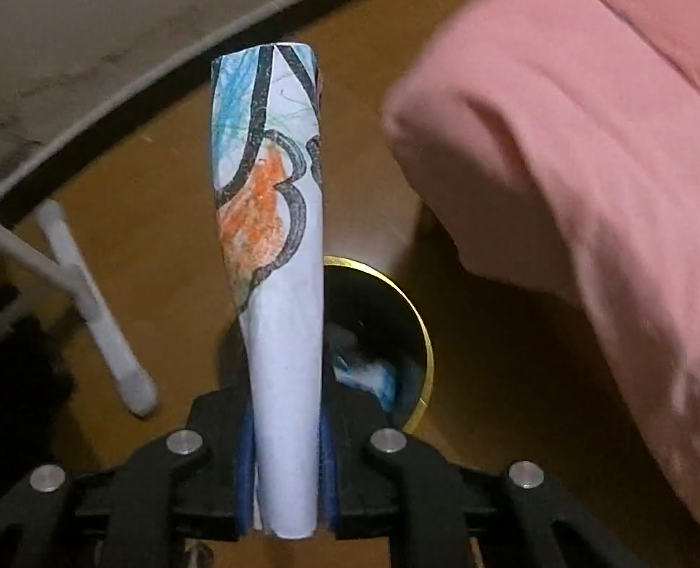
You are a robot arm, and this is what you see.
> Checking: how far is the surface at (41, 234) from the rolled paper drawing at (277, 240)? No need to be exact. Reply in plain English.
Somewhere around 36 inches.
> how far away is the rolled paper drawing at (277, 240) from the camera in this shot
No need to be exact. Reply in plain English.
4 inches from the camera.
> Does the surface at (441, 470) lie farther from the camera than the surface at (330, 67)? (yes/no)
No.
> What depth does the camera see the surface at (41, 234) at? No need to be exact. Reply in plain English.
Roughly 30 inches from the viewpoint.
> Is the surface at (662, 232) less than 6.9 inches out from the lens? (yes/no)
No.
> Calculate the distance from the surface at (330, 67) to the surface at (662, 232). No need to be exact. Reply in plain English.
About 32 inches, straight-line.
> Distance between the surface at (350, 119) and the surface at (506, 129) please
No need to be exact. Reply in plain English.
roughly 23 inches
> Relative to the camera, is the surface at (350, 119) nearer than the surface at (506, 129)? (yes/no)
No.
